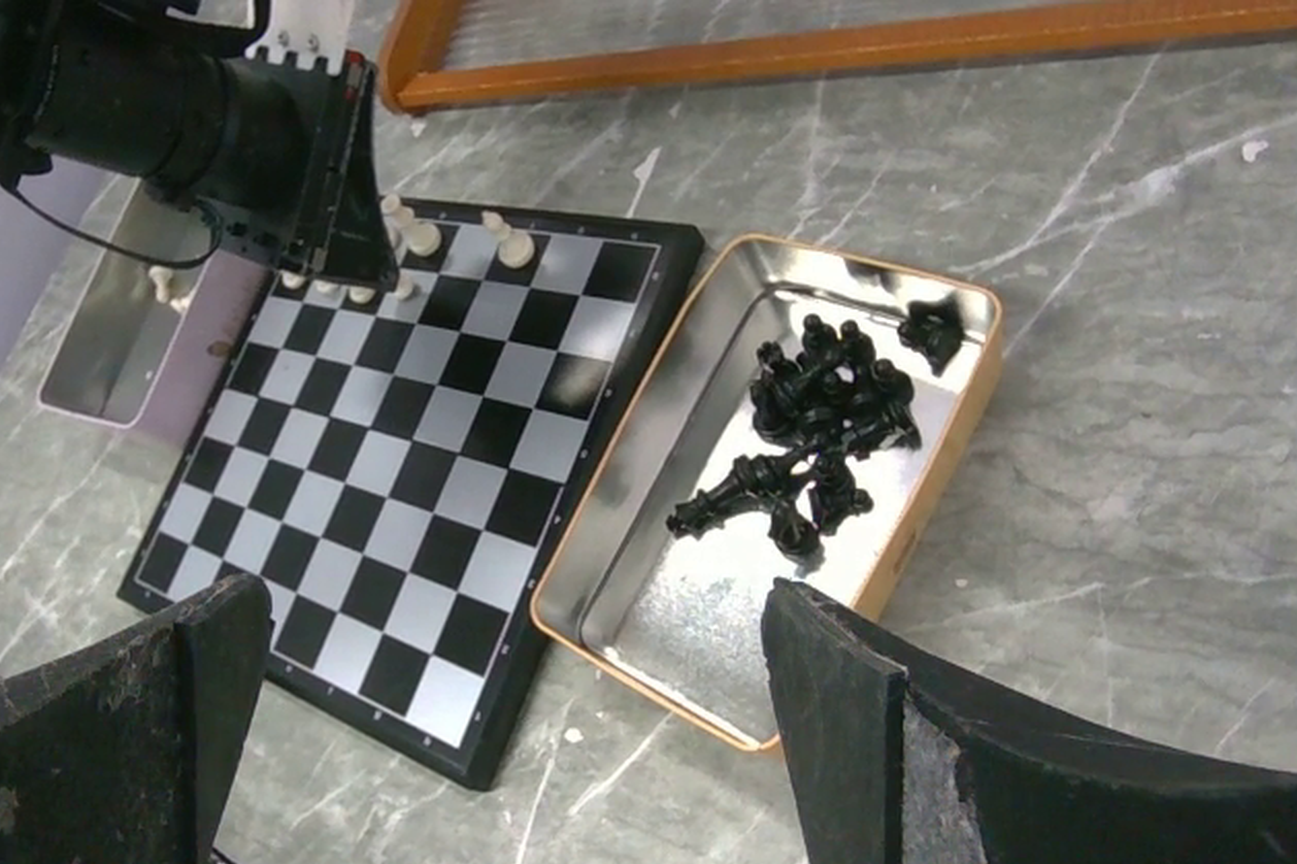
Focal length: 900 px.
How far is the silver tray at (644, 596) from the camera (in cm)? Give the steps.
Real size ≈ 20.3 cm
Edges: (655, 698), (882, 263)
Apparent size = √((882 - 655)² + (698 - 263)²) = 491 px
Depth = focal length · real size / apparent size = 900 · 20.3 / 491 = 37.2 cm
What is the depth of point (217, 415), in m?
0.55
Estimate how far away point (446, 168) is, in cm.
55.1
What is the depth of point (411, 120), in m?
0.58
